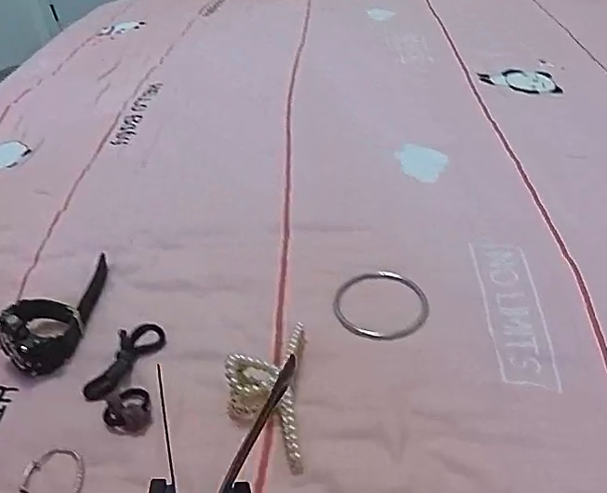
point (360, 198) observed depth (millimetres): 560
more remote of point (209, 249) and point (46, 299): point (209, 249)
estimated depth of point (306, 344) (millimetres): 415
viewer distance to point (223, 19) (millimetres): 1137
point (417, 110) depth (millimetres): 708
point (485, 283) camera distance (millimetres): 450
3D distance between point (485, 283) and point (209, 249) (millimetres): 244
